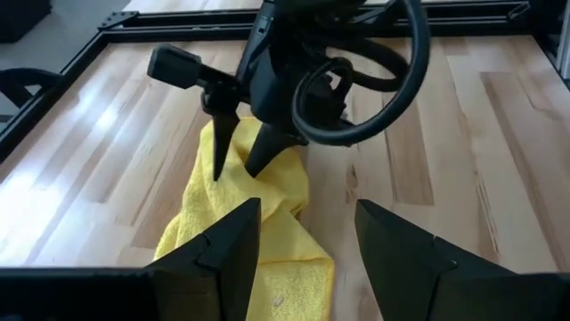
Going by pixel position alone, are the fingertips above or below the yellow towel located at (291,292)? Above
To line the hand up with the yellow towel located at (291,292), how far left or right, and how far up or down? Left by 0.7 cm, down by 13.4 cm
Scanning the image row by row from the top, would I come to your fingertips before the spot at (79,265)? Yes
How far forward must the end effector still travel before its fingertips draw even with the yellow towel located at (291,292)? 9.8 cm
